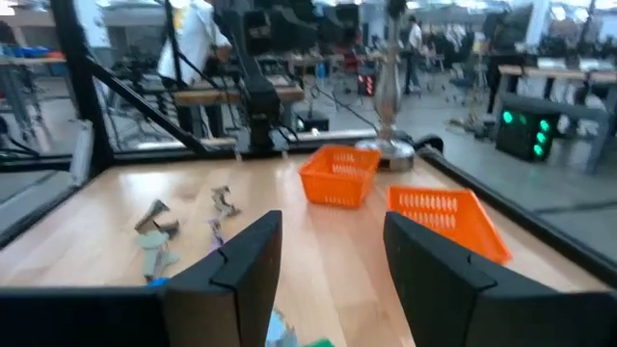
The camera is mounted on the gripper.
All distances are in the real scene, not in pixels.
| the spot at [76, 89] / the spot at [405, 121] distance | 372.8 centimeters. |
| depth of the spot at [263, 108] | 71.0 centimeters. |
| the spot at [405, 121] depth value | 393.1 centimeters. |
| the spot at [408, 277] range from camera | 8.6 centimeters. |
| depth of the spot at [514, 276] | 6.3 centimeters. |
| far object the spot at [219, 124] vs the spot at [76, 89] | The spot at [219, 124]. |
